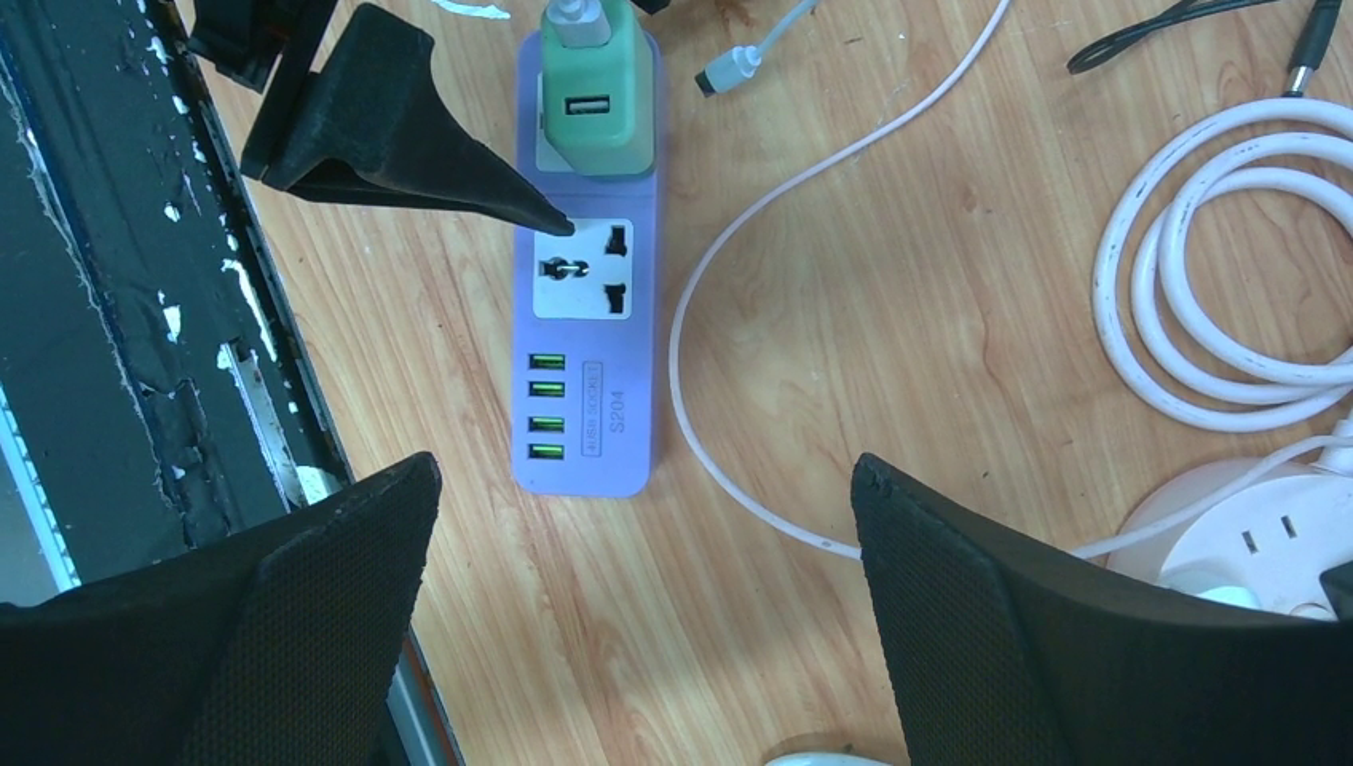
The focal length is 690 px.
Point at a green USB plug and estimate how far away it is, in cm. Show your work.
Position in the image: (594, 75)
Edges: (542, 89), (651, 87)
Apparent span = √((651 − 542)² + (89 − 87)²) = 109 px
Actual span ≈ 3.0 cm
Distance from the camera = focal length × actual span ÷ apparent span = 690 × 3.0 ÷ 109 = 19.0 cm
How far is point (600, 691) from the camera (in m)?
0.273
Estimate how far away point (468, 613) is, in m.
0.275
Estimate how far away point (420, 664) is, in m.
0.283
